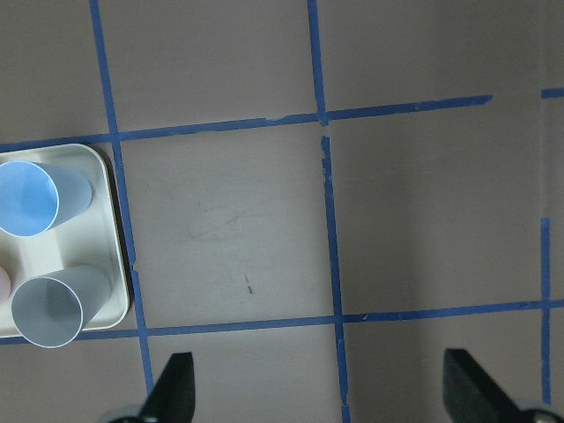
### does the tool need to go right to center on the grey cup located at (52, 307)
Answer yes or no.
No.

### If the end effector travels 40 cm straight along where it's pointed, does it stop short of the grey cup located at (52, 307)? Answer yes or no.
No.

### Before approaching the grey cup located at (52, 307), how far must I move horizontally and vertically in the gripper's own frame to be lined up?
Left: 28.2 cm, down: 8.7 cm.

